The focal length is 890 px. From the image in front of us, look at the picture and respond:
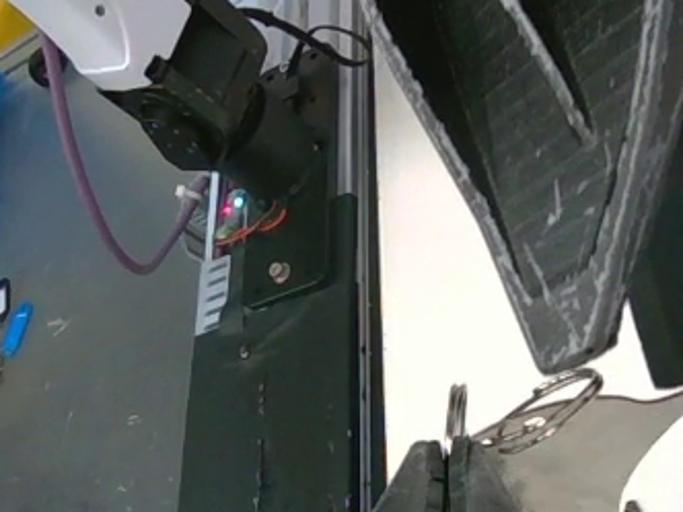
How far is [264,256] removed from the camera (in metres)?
0.602

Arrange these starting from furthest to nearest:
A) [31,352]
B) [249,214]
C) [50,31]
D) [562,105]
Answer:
[31,352] > [249,214] > [50,31] > [562,105]

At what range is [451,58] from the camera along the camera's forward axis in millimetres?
157

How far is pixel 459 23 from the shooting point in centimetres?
15.7

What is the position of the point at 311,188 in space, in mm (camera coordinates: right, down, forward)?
(-17, -44, 604)

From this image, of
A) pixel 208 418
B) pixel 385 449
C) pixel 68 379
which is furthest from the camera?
pixel 68 379

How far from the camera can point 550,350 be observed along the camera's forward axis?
13.9 centimetres

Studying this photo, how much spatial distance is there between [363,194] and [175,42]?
0.142 m

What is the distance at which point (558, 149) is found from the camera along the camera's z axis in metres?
0.142

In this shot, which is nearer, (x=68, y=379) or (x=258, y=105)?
(x=258, y=105)

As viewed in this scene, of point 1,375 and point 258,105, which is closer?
point 258,105

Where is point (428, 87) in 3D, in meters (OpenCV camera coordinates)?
(0.015, -0.028, 0.155)

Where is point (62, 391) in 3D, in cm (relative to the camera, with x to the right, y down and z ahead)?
(-20.5, 10.3, 68.5)

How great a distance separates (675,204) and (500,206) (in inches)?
1.52

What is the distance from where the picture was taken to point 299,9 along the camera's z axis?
0.718m

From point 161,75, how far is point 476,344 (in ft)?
0.787

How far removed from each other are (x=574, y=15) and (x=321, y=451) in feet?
1.300

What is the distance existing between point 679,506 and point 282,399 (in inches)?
9.93

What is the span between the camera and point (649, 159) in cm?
13.1

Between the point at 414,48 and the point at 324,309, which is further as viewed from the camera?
the point at 324,309

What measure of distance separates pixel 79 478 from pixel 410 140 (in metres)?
0.325

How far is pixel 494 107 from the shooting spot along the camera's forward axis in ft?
0.497

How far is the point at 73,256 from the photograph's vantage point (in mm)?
759
